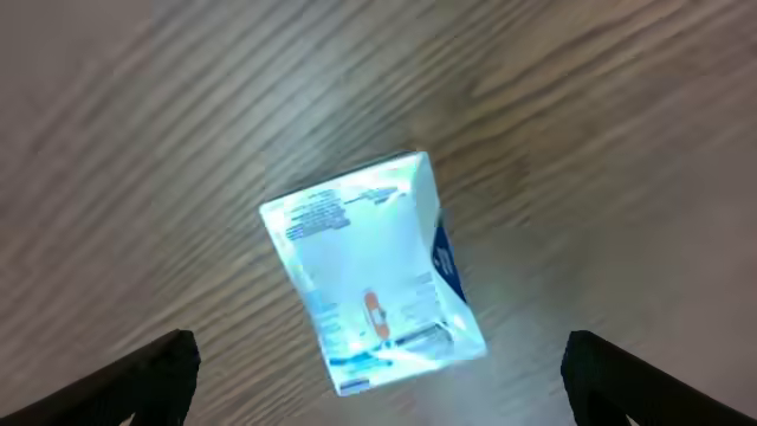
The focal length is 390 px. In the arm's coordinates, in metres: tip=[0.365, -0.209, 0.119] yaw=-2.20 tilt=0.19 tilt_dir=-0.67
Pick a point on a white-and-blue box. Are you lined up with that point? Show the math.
White-and-blue box: pixel (368, 266)
Spot straight below the gripper: (374, 245)
Error right in the picture ≈ -0.002 m
Error up in the picture ≈ -0.010 m
Picture right, in the arm's axes = (cos(yaw), sin(yaw)) = (cos(-2.20), sin(-2.20)) = (-0.589, -0.808)
Picture up, in the arm's axes = (-sin(yaw), cos(yaw)) = (0.808, -0.589)
Move = error right · picture right + error up · picture up = -0.002 · (-0.589, -0.808) + (-0.010) · (0.808, -0.589) = (-0.007, 0.008) m
Target = tip + move = (0.365, -0.209) + (-0.007, 0.008) = (0.358, -0.201) m
Length of the move = √((-0.007)² + 0.008²) = 0.011 m
Lined up (within 0.02 m)? 0.011 < 0.02, so yes
